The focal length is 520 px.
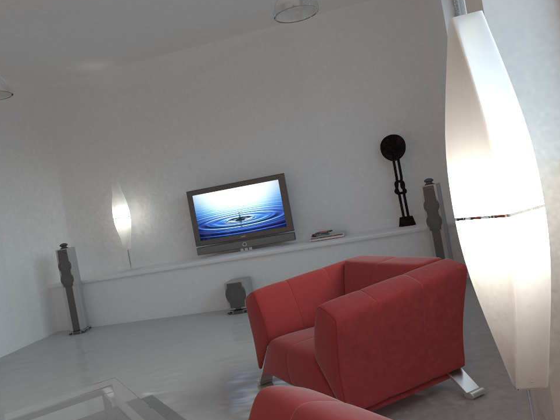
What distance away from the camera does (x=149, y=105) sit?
721cm

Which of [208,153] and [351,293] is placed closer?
[351,293]

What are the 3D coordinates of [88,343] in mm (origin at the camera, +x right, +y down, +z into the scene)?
(-2219, 1542, 5968)

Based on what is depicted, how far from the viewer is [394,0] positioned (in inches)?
252

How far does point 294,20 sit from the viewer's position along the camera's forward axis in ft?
14.3

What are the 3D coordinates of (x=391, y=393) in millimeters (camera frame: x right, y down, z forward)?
(577, 948, 2675)

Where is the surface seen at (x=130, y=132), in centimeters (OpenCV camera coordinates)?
(-213, -110, 730)

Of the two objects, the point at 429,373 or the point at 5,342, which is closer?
the point at 429,373

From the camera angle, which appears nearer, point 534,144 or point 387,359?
point 534,144

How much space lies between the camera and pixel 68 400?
10.0 ft

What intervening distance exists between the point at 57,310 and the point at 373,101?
5082 mm

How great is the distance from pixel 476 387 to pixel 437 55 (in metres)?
4.27

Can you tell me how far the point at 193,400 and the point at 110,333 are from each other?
3.14 m

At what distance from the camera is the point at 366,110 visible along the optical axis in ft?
21.5

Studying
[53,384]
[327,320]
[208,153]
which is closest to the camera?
[327,320]

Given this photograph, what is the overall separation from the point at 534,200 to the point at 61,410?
265 centimetres

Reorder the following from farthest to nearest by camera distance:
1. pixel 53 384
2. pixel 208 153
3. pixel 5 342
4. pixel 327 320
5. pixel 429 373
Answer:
pixel 208 153 > pixel 5 342 > pixel 53 384 > pixel 429 373 > pixel 327 320

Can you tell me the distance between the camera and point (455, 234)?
19.1 ft

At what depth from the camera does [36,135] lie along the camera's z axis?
7.31 m

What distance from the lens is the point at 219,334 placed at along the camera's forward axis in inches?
206

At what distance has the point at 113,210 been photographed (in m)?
7.03

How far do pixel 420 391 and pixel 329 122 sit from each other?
4255 mm

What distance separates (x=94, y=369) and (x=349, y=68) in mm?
4552
